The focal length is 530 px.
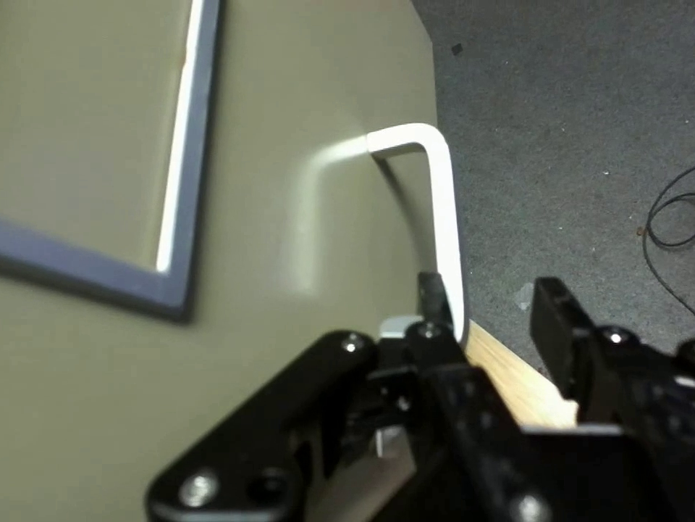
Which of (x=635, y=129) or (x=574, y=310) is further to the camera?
(x=635, y=129)

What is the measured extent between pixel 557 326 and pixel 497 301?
3.924 ft

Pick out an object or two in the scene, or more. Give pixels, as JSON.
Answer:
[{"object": "handle", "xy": [446, 217]}]

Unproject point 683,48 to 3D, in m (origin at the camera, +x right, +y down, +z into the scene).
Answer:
(0.858, -0.544, 1.302)

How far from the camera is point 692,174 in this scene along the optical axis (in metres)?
1.193

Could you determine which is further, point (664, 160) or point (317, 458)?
point (664, 160)

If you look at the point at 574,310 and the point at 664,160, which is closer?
the point at 574,310

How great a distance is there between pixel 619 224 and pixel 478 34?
766mm

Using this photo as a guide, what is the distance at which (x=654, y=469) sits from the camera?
0.248ft

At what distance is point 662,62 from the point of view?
4.310 ft

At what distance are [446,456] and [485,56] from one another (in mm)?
1672

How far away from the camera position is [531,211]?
4.400 feet

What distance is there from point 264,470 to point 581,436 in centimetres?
5.5

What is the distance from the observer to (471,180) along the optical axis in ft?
4.757

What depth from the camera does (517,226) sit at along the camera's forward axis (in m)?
1.340

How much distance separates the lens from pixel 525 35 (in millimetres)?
1537

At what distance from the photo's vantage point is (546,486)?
0.071 m

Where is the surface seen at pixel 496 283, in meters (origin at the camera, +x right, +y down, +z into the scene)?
(0.375, 0.057, 1.309)
